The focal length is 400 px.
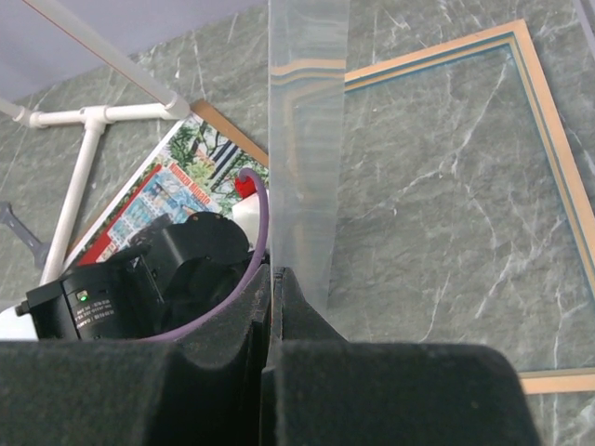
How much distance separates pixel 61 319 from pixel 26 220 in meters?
0.607

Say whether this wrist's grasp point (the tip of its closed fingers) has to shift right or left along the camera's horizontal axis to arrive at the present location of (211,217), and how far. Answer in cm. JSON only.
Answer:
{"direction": "left", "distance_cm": 6.2}

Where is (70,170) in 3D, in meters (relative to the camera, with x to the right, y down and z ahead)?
(-0.435, -0.100, 0.759)

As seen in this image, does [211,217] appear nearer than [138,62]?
Yes

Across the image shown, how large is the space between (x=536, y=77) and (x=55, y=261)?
2.537 feet

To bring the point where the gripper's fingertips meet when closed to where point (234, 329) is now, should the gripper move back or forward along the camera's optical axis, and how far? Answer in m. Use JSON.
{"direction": "back", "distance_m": 0.064}

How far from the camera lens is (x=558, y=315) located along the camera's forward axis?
1.408 ft

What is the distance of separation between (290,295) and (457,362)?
0.078 m

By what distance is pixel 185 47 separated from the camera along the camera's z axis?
739 mm

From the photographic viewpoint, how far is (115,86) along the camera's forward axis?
0.777 m

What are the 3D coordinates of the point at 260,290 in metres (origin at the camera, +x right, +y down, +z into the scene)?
(-0.010, 0.019, 0.113)

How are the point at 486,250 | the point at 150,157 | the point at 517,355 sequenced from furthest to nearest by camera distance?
the point at 150,157, the point at 486,250, the point at 517,355

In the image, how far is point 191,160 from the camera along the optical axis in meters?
0.655

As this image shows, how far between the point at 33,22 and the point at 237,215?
619mm

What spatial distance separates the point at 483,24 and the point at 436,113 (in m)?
0.144

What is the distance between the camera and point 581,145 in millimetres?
466

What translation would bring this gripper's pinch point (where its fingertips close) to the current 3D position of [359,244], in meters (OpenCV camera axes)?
(0.088, 0.010, 0.375)

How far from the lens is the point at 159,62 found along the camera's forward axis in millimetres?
753

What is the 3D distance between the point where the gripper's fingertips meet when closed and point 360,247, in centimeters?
38.5

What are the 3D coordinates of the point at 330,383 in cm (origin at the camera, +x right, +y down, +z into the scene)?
(0.3, 1.2, 3.1)

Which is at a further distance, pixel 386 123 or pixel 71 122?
pixel 71 122

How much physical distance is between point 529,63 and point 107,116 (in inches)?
26.54

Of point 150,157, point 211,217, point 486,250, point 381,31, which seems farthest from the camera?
point 150,157

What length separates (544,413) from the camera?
410 millimetres

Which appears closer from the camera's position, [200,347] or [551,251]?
[200,347]

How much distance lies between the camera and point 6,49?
0.764 meters

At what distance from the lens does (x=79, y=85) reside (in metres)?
0.819
